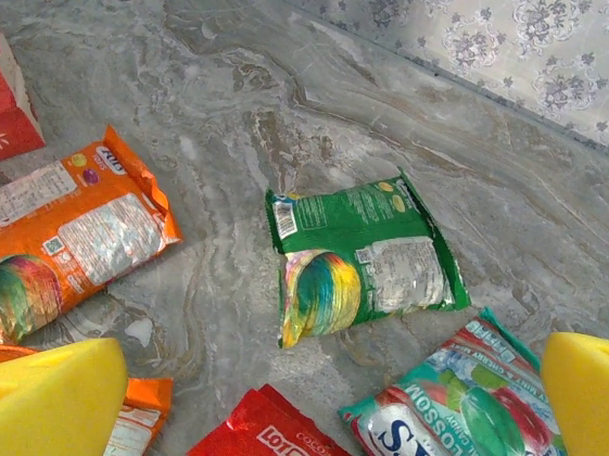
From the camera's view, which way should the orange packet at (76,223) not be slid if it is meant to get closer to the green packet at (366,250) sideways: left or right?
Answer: left
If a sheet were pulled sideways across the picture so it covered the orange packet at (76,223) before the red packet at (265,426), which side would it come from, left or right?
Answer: left
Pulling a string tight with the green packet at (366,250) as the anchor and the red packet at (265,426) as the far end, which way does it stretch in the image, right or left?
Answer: left
